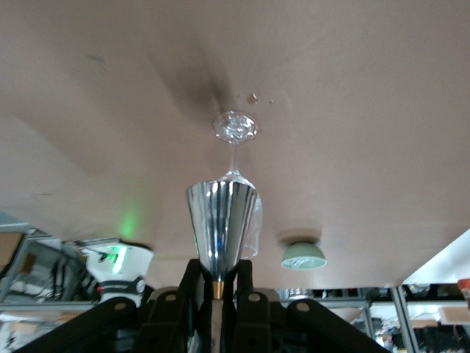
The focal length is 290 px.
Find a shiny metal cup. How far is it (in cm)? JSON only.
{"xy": [221, 204], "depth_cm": 14.5}
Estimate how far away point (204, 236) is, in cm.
14.3
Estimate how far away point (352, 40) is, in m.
0.316
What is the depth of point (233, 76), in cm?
35.9
